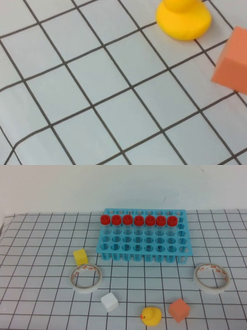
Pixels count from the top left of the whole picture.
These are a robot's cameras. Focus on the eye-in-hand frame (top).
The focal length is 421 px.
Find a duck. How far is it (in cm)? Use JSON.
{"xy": [182, 10], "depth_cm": 37.8}
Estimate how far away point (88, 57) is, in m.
0.384
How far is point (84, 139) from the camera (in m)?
0.353
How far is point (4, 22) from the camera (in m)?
0.390
